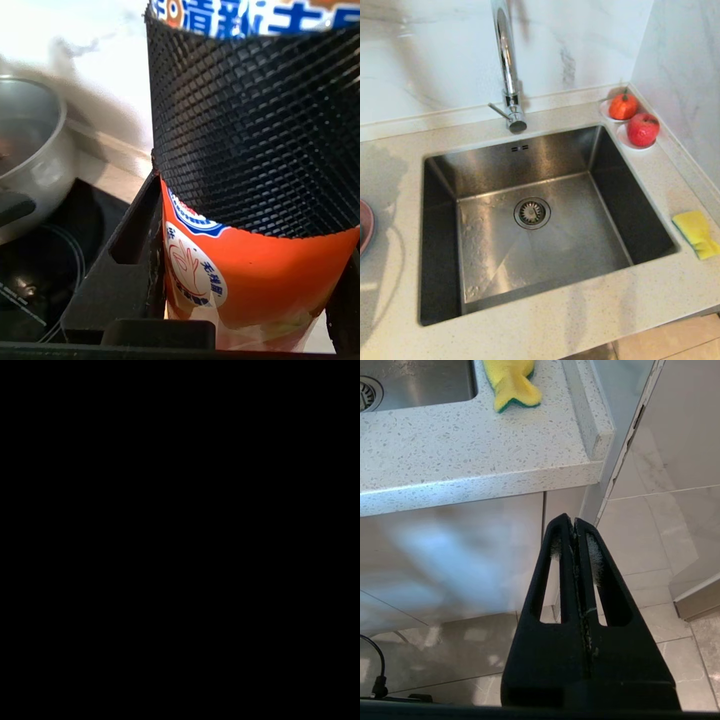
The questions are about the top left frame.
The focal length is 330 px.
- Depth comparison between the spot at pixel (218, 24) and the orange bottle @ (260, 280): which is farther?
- The orange bottle @ (260, 280)
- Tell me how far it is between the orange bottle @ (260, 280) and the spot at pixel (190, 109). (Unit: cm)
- 4.3 centimetres
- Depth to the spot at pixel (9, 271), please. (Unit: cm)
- 42.7 centimetres
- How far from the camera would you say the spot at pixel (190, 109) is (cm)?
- 6.1 centimetres
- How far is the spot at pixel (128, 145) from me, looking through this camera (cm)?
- 52.2 centimetres
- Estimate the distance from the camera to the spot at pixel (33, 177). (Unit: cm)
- 40.0 centimetres
